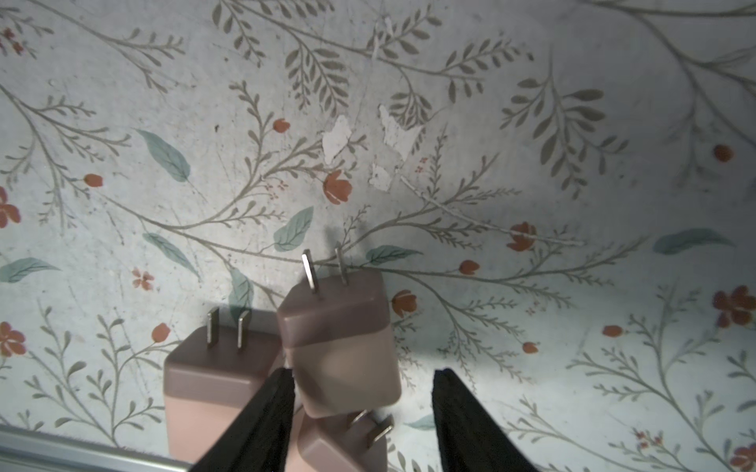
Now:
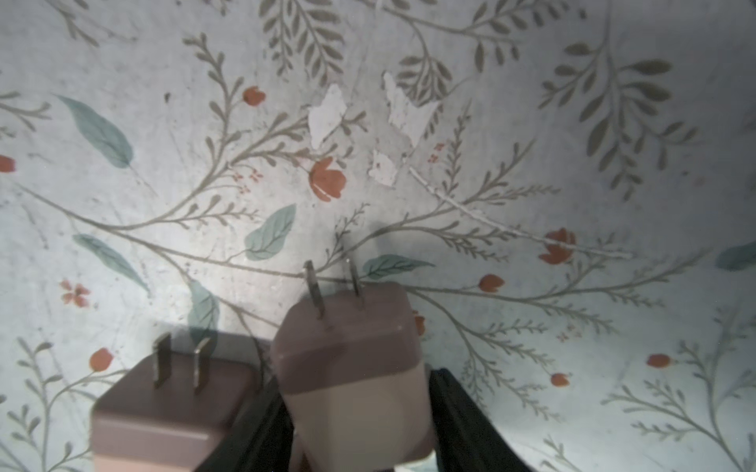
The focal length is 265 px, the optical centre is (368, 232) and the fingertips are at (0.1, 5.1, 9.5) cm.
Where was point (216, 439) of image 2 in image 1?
[256, 384]
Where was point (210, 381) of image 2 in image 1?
[248, 345]
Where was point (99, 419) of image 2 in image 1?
[171, 369]
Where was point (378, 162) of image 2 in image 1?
[377, 173]
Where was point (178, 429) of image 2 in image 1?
[229, 376]
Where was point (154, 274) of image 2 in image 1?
[203, 263]
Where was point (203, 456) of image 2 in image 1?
[249, 396]
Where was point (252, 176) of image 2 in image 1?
[279, 185]
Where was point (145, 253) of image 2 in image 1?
[197, 246]
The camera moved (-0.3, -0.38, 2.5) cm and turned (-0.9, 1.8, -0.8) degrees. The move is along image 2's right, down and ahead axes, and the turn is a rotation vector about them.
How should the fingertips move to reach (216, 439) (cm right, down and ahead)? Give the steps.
Same point in image 1: (256, 384)
Lens distortion: small
Without the rotation = (256, 384) rotated by (0.9, -1.8, 0.8) degrees = (245, 379)
Disparity in y = 379 - 439 = -60 px
Pixels from centre = 379 - 232 = 147 px
Depth = (focal length * move down - pixels from centre * move ahead) / disparity = (265 * (-0.38) - 147 * 2.5) / (-60) = (-100.7 - 367.5) / (-60) = -468.2 / (-60) = 7.8 cm
Right of the camera ≈ -4.5 cm
Down from the camera ≈ 5.7 cm
Offset = (right, down, depth) - fingertips = (-4.5, 5.7, 7.8) - (0.1, 5.1, 9.5) = (-4.6, 0.6, -1.7) cm
Between the fingers? maybe
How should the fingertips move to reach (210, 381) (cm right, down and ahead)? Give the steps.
Same point in image 1: (248, 345)
Lens distortion: small
Without the rotation = (248, 345) rotated by (0.9, -1.8, 0.8) degrees = (237, 340)
Disparity in y = 340 - 381 = -41 px
Pixels from centre = 340 - 232 = 108 px
Depth = (focal length * move down - pixels from centre * move ahead) / disparity = (265 * (-0.38) - 108 * 2.5) / (-41) = (-100.7 - 270) / (-41) = -370.7 / (-41) = 9.0 cm
Right of the camera ≈ -5.4 cm
Down from the camera ≈ 4.8 cm
Offset = (right, down, depth) - fingertips = (-5.4, 4.8, 9.0) - (0.1, 5.1, 9.5) = (-5.5, -0.3, -0.5) cm
Between the fingers? no
